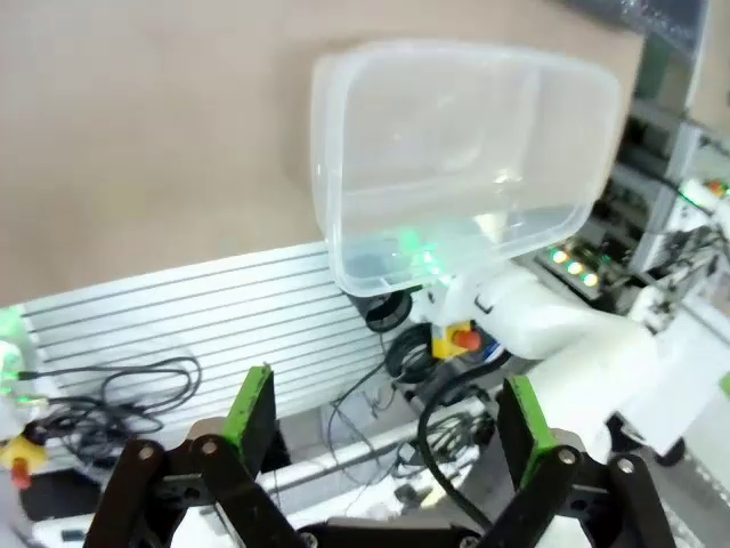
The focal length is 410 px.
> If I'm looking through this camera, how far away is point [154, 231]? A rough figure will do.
~13 inches.
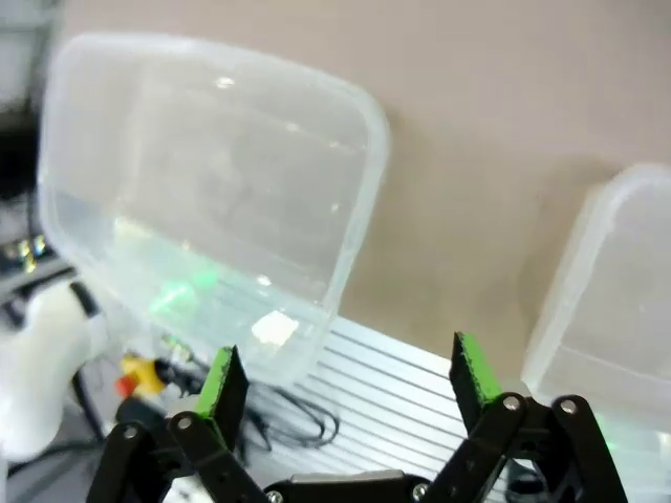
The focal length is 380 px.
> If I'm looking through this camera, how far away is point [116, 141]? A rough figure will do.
~15 inches.
